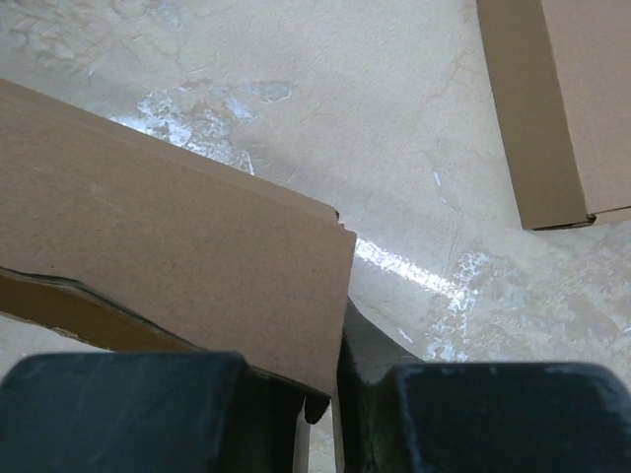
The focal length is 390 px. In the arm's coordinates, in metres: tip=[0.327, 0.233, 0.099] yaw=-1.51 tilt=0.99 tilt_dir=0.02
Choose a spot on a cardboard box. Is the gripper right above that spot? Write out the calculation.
Cardboard box: at (557, 53)
Going straight down, the gripper lands at: (312, 288)
Error right in the picture ≈ 0.124 m
Error up in the picture ≈ 0.120 m
Picture right, in the arm's axes = (cos(yaw), sin(yaw)) = (cos(-1.51), sin(-1.51)) = (0.061, -0.998)
Picture up, in the arm's axes = (-sin(yaw), cos(yaw)) = (0.998, 0.061)
Move = error right · picture right + error up · picture up = 0.124 · (0.061, -0.998) + 0.120 · (0.998, 0.061) = (0.127, -0.116) m
New position = tip + move = (0.327, 0.233) + (0.127, -0.116) = (0.454, 0.117) m
Length of the move = √(0.127² + (-0.116)²) = 0.172 m
Lined up (within 0.02 m)? 0.172 ≥ 0.02, so no
